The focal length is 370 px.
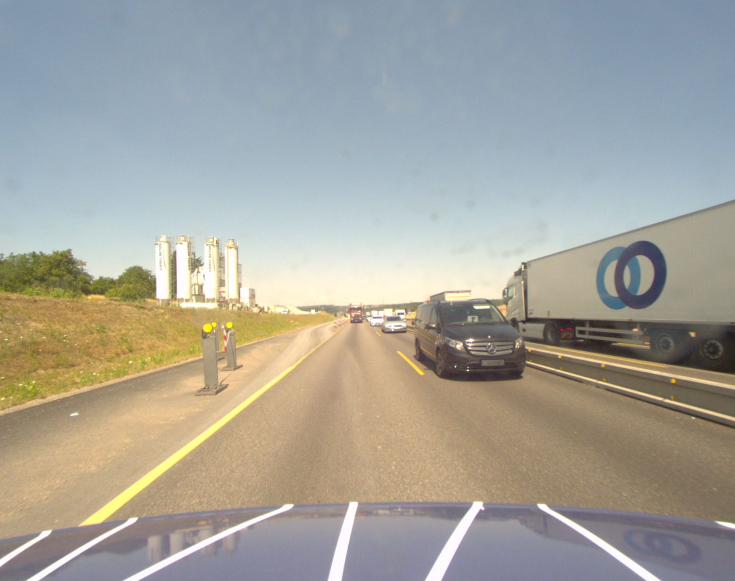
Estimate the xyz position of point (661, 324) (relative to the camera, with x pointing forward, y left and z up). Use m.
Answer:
(10.12, -7.82, -0.95)

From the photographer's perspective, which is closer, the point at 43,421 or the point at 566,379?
the point at 43,421

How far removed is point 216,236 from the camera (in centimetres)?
7924

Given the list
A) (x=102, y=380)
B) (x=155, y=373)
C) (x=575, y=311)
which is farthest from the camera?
(x=575, y=311)

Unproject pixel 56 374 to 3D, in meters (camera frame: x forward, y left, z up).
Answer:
(11.58, 10.35, -2.78)

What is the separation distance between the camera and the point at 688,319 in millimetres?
9408

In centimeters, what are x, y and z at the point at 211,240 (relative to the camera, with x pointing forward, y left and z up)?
(7955, 3427, 1066)

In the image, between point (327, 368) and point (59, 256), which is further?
point (59, 256)

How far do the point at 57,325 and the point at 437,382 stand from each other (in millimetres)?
15888

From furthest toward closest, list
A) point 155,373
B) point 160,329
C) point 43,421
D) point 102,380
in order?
point 160,329 → point 155,373 → point 102,380 → point 43,421

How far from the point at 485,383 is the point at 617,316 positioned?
6.31m

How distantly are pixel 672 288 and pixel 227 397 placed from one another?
37.4ft

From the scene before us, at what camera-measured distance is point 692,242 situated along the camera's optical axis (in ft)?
30.9

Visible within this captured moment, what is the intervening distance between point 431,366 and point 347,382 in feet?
7.66

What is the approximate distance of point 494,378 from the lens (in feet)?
30.0

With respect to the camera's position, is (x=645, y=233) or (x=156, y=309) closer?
(x=645, y=233)

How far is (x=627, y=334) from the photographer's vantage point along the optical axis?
12941mm

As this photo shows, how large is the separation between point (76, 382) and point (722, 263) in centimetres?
1786

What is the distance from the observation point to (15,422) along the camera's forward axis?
6.11 m

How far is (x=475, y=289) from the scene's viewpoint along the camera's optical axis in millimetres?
34988

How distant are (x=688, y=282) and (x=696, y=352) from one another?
1745mm

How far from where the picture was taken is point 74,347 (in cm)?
1384

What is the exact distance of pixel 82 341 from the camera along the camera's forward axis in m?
14.5
